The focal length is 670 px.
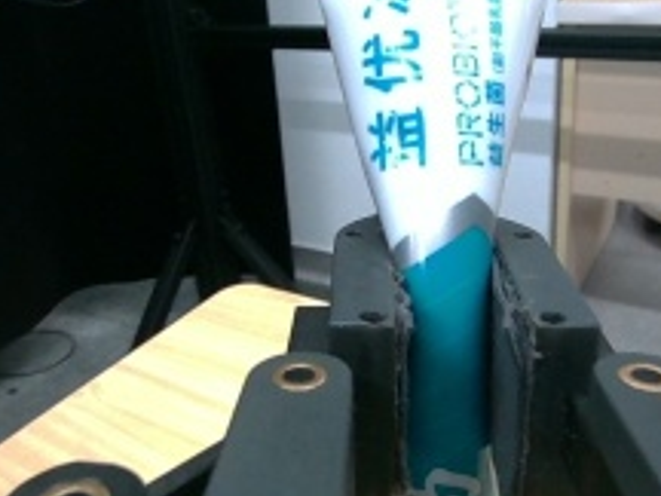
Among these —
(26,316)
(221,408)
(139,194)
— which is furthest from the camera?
(139,194)

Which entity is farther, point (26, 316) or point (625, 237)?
point (625, 237)

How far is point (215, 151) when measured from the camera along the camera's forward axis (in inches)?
53.11

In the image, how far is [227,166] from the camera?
1409mm

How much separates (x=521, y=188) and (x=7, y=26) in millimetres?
1033

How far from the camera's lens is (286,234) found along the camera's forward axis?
1564mm

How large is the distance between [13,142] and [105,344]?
48.8 cm

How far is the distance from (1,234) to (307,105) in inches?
26.85

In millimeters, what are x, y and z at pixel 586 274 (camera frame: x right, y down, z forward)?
(655, 67, 1662)

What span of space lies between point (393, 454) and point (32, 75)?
132.9 cm

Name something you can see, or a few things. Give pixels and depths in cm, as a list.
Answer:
- tube (445, 323): 8.8 cm

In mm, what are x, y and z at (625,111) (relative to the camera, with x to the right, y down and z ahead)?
(574, -264, 1245)

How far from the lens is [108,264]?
4.876ft

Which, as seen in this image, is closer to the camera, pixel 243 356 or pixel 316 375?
pixel 316 375

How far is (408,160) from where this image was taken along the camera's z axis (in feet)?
0.27

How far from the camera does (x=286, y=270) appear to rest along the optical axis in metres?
1.59

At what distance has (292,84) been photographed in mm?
1516

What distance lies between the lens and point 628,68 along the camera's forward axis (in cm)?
120.7
